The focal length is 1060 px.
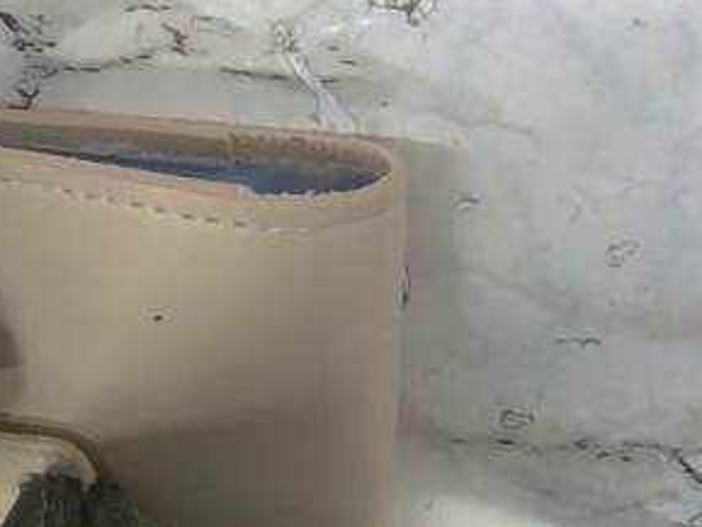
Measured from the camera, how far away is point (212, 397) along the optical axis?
0.128 m

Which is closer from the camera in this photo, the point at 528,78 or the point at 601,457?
the point at 528,78

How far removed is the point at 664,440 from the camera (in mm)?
133

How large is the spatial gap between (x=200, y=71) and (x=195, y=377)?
0.036m

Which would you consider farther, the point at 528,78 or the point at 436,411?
the point at 436,411

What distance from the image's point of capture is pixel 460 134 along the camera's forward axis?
12.0 cm

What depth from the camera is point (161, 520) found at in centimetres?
14.4

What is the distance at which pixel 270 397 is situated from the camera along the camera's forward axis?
0.415ft

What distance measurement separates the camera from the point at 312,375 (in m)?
0.124

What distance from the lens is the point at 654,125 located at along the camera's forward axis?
0.114 metres

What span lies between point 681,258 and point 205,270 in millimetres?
50

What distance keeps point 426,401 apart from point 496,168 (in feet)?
0.114

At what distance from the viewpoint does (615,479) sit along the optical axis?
0.455ft

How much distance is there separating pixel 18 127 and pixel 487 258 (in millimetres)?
60

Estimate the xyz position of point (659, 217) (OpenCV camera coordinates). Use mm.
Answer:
(31, -4, 119)

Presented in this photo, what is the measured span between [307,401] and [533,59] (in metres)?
0.045

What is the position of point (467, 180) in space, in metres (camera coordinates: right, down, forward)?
(0.012, -0.009, 0.123)

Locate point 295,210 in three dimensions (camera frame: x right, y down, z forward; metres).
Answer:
(-0.006, -0.005, 0.112)

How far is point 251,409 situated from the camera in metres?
0.128
